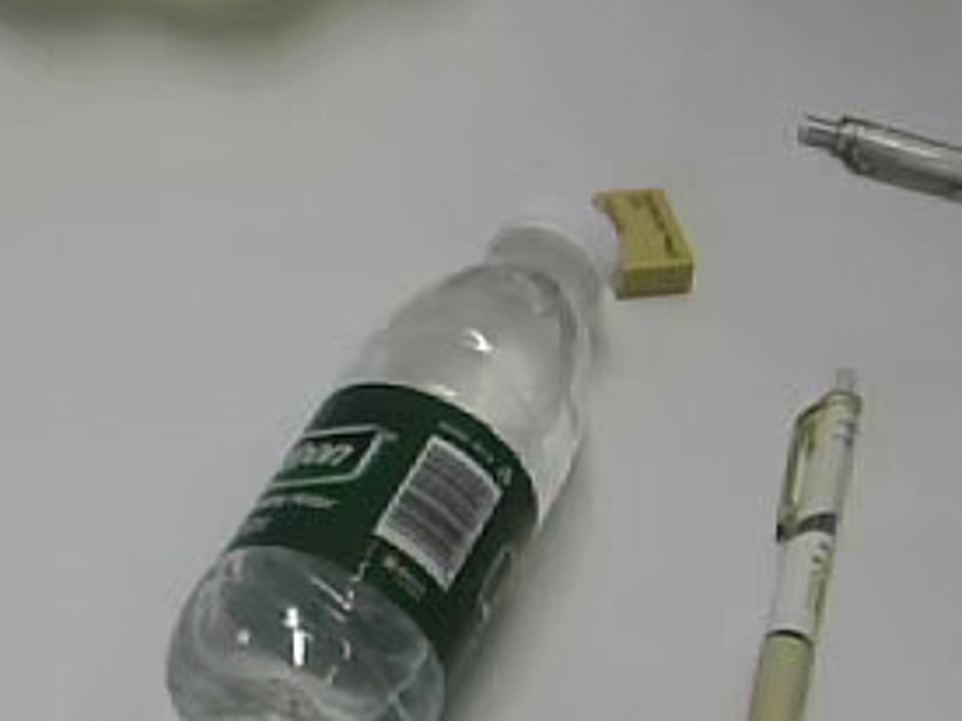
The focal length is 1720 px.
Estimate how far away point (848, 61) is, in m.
0.55
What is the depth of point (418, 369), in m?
0.39
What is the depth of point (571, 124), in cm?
52.7
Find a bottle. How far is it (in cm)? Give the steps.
Pixel: (327, 628)
Edge pixels: (305, 433), (518, 546)
Span in pixels = sqrt((518 - 305)**2 + (546 - 433)**2) = 241 px
True span ~ 5.3 cm
Distance = focal length * true span / span in pixels = 1720 * 5.3 / 241 = 37.8 cm
